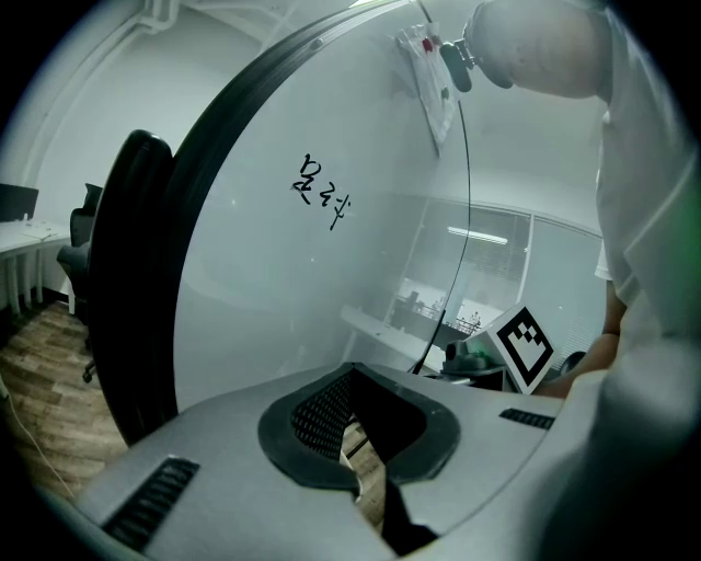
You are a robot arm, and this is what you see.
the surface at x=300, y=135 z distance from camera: 0.073 m
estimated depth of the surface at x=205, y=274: 0.063 m
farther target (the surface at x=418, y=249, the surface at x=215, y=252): The surface at x=418, y=249
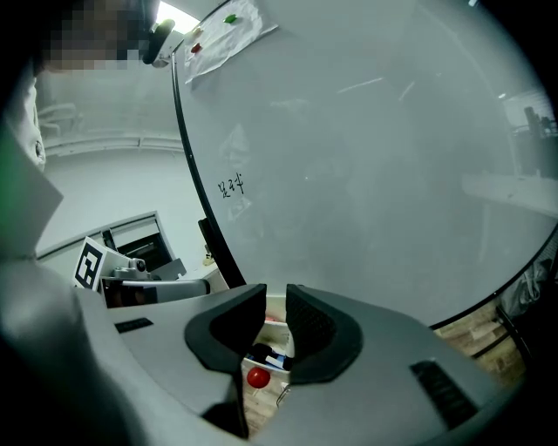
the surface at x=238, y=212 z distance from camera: 0.191 m
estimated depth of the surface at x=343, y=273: 0.154 m
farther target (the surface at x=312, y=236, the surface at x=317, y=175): The surface at x=312, y=236
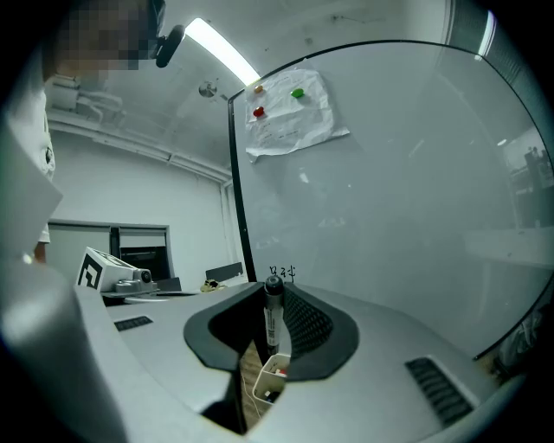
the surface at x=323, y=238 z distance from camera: 0.197 m
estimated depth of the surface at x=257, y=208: 0.254 m
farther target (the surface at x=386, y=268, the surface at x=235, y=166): The surface at x=235, y=166
